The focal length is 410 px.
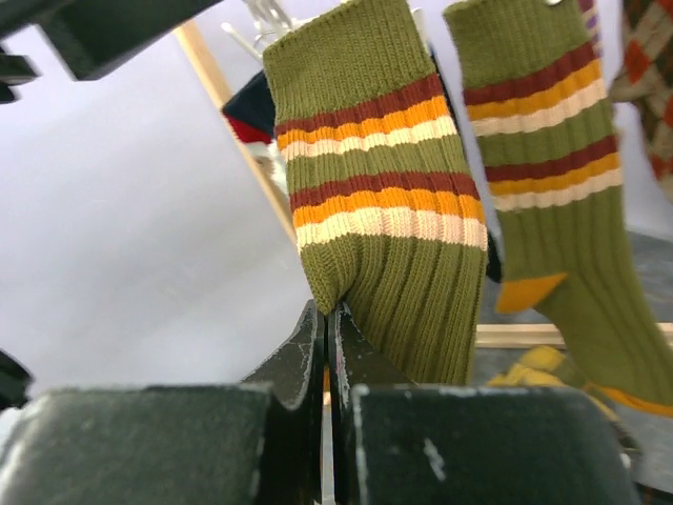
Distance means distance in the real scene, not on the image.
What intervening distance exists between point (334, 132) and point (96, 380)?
0.657 metres

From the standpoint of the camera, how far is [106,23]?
0.171 metres

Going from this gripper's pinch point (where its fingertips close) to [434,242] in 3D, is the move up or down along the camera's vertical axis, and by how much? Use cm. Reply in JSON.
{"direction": "up", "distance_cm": 2.5}

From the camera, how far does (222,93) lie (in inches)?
19.27

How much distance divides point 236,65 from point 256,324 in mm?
418

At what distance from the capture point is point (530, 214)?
24.1cm

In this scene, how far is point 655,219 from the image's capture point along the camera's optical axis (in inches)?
25.01

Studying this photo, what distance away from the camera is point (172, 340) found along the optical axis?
66.8 cm

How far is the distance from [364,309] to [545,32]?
16.1 cm

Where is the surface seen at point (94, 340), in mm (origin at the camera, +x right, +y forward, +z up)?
(-361, 612, -130)

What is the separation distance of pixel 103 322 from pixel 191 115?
13.06 inches

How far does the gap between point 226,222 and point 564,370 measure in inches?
19.88

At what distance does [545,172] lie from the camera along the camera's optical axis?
225 mm

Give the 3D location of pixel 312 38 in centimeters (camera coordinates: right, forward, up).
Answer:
(-0.8, 14.7, 7.8)

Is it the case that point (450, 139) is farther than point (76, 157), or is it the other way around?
point (76, 157)

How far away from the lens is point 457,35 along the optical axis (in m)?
0.198

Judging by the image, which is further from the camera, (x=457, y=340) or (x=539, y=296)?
(x=539, y=296)

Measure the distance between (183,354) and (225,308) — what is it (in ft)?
0.337

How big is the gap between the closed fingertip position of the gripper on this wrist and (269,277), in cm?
56.5

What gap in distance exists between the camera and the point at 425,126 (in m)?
0.147

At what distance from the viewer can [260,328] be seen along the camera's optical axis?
732mm

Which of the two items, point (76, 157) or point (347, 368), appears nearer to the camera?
point (347, 368)

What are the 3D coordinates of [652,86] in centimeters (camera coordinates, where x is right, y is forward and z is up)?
(34.5, 44.2, 18.1)

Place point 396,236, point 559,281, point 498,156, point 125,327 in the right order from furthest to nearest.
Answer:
point 125,327 > point 559,281 > point 498,156 > point 396,236

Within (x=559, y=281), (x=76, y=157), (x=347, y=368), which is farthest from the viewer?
(x=76, y=157)

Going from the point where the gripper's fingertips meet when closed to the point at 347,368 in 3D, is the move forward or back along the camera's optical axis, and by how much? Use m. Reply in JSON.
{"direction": "back", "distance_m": 0.064}

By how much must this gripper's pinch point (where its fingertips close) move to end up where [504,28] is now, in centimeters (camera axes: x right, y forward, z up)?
(8.1, 4.2, 12.6)
